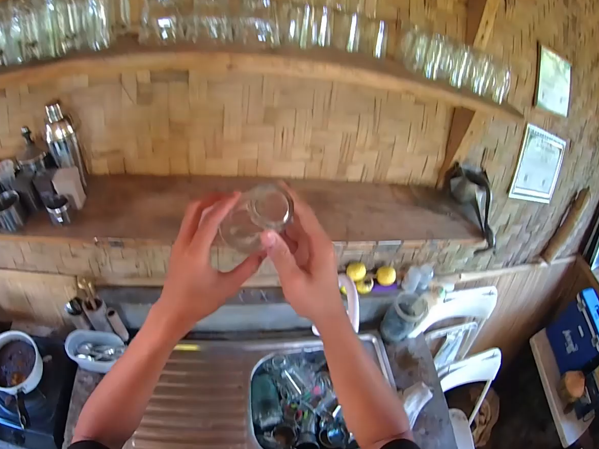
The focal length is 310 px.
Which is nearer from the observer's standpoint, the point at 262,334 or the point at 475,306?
the point at 262,334

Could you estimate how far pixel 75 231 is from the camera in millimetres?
462

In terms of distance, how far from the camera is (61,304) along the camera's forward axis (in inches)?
28.80

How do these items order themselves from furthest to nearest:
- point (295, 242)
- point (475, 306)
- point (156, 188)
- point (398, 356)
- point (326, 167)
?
point (475, 306) > point (398, 356) > point (326, 167) > point (156, 188) > point (295, 242)

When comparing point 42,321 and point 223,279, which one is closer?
point 223,279

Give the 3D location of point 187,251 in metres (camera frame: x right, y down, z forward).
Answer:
(-0.116, 0.029, 0.312)

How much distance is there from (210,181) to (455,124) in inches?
24.62

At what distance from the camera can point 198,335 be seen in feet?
2.683

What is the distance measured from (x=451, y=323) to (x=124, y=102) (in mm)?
1318

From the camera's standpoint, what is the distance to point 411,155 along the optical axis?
2.440ft

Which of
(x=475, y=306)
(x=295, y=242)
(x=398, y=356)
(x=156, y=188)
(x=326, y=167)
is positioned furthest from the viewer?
(x=475, y=306)

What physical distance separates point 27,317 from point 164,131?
832 millimetres

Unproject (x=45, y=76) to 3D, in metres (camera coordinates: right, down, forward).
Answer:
(-0.498, -0.312, 0.428)

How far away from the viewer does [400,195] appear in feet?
2.424

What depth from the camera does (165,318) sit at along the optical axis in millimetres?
304

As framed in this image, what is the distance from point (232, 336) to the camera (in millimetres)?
843

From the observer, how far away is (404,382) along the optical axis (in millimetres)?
774

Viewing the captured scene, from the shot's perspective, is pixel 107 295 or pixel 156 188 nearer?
pixel 156 188

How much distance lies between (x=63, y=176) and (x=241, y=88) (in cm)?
38.9

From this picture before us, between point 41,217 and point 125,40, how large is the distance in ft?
1.250

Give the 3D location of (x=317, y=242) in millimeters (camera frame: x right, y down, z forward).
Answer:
(19, 19, 334)

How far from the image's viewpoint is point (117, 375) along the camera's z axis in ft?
0.945

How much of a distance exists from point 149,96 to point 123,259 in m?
0.440
